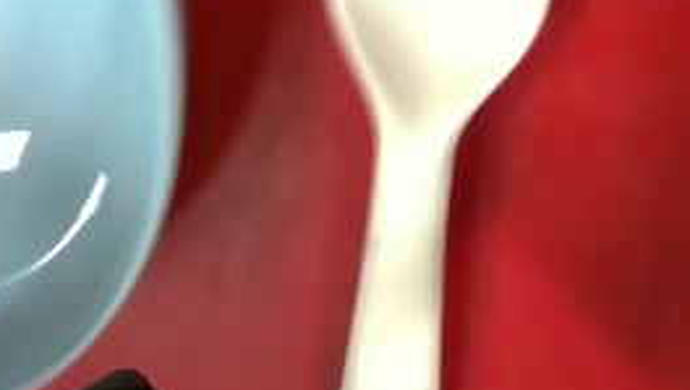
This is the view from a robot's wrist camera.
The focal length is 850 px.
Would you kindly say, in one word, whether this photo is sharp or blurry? Blurry
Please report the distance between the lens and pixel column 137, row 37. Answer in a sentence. Pixel column 137, row 37 appears at a camera distance of 138 millimetres.
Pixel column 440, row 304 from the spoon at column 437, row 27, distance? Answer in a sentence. The segment joining pixel column 440, row 304 and the spoon at column 437, row 27 has a length of 52 millimetres.
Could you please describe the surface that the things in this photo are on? They are on a red surface.
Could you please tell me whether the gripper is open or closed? I can't tell whether the gripper is open or closed, because too little of it is visible.
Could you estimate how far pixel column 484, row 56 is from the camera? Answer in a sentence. Looking through the camera, pixel column 484, row 56 is about 119 millimetres away.
